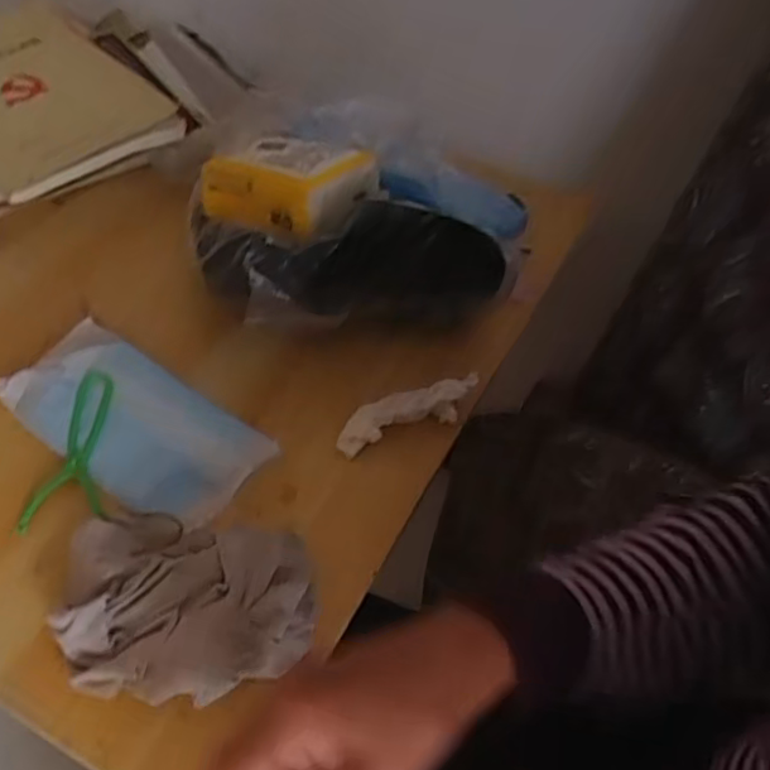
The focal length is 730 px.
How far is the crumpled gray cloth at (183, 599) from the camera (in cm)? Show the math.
Endpoints: (48, 618), (316, 617)
True span ≈ 16.5 cm
Span in pixels = √((316 - 48)² + (618 - 617)²) = 268 px
Depth = focal length × true span / span in pixels = 730 × 16.5 / 268 = 44.9 cm
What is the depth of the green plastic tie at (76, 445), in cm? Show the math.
Endpoints: (97, 370), (25, 532)
True span ≈ 12.8 cm
Span in pixels = √((97 - 25)² + (532 - 370)²) = 177 px
Depth = focal length × true span / span in pixels = 730 × 12.8 / 177 = 52.8 cm
